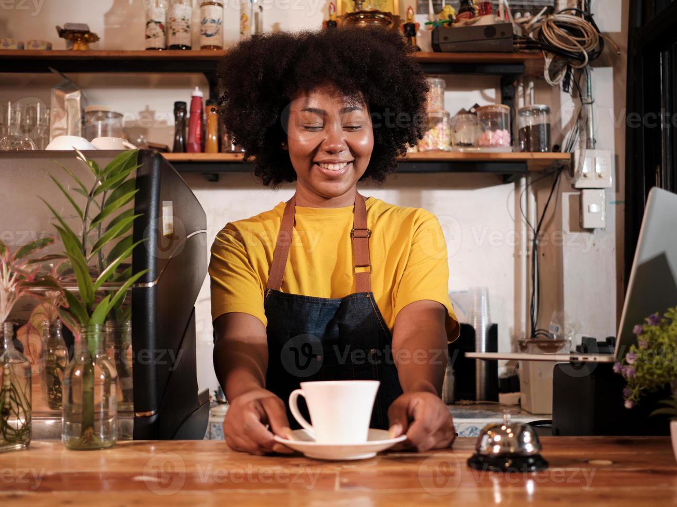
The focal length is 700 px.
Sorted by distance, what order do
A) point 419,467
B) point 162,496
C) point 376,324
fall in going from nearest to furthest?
point 162,496 → point 419,467 → point 376,324

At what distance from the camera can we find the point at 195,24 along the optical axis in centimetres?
282

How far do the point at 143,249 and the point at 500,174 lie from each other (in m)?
1.96

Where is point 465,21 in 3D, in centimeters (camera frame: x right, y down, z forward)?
(48, -88, 266)

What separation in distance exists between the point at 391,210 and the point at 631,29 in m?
1.75

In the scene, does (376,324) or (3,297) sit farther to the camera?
(376,324)

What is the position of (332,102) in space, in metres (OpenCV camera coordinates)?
(-0.01, -0.31, 1.44)

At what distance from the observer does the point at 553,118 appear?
278 cm

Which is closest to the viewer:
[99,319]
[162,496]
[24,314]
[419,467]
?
[162,496]

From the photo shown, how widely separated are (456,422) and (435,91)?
4.02 ft

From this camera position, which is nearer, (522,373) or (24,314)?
(24,314)

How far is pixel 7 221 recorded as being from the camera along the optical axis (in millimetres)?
1182

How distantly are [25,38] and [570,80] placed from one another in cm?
218

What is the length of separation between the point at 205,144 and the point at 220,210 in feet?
0.98

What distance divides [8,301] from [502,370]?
83.7 inches

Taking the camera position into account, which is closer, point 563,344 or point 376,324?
point 376,324

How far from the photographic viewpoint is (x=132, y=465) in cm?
78

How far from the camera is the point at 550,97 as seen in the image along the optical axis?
283cm

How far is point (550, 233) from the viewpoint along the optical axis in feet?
9.19

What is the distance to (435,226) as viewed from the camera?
1.47 m

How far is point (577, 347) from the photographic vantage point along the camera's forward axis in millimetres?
2114

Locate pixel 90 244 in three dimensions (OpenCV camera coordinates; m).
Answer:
(-0.41, -0.01, 1.15)

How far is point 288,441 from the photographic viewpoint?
80cm
